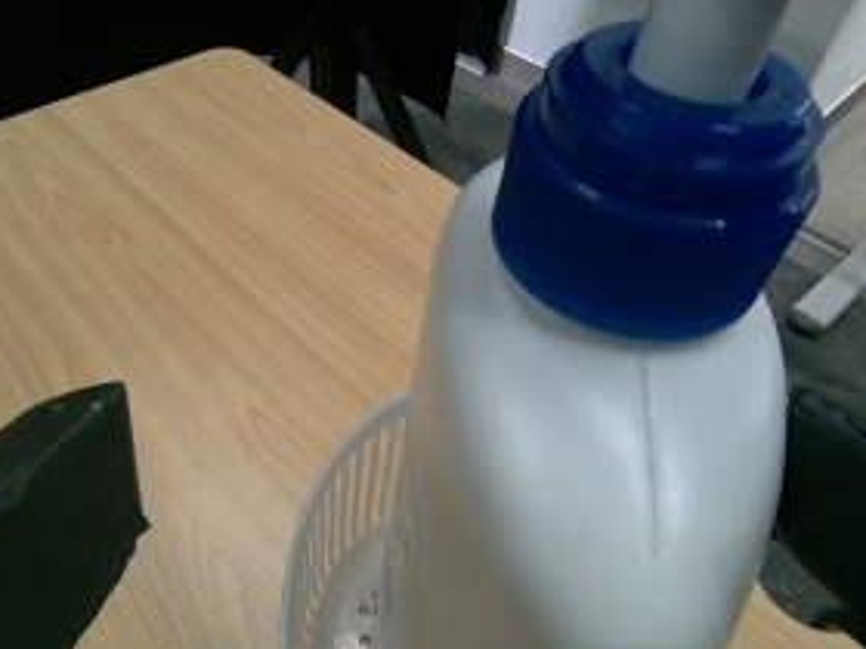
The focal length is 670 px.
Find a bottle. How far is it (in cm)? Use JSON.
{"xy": [586, 514], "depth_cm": 6.7}
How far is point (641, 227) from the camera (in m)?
0.07
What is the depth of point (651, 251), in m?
0.07
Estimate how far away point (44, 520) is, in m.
0.07
